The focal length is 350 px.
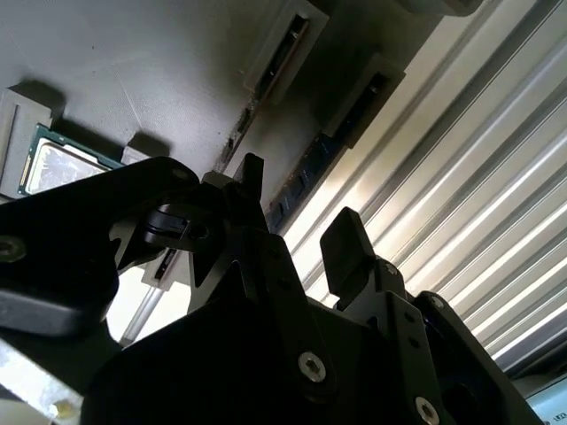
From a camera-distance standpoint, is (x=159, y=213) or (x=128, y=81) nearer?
(x=159, y=213)

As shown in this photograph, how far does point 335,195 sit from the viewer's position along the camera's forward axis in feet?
0.619

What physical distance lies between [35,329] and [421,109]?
0.552 ft

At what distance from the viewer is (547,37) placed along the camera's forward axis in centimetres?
15.4

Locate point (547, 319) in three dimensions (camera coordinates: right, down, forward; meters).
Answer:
(0.198, 0.080, 0.259)

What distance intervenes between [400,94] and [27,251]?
0.155 m

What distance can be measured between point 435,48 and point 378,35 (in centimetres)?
2.9

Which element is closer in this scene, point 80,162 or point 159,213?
point 159,213

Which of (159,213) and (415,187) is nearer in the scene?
(159,213)

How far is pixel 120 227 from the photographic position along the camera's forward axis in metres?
0.085

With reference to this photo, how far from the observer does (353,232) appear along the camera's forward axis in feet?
0.453

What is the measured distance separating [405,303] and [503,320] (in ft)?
0.696

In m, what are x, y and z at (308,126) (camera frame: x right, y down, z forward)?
(0.012, -0.039, 0.161)

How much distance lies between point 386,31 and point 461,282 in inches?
6.64

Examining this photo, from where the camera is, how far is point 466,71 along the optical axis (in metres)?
0.159

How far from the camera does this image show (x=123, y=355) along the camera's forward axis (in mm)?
60

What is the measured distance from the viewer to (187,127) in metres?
0.157

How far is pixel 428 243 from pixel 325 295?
0.235 feet

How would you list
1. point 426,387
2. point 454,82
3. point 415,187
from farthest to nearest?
point 415,187, point 454,82, point 426,387

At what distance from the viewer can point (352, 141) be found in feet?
0.460

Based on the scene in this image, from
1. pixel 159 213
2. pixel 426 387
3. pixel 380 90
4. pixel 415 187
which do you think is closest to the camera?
pixel 426 387

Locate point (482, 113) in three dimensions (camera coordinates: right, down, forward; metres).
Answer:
(0.098, -0.048, 0.171)

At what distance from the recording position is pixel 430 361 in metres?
0.079
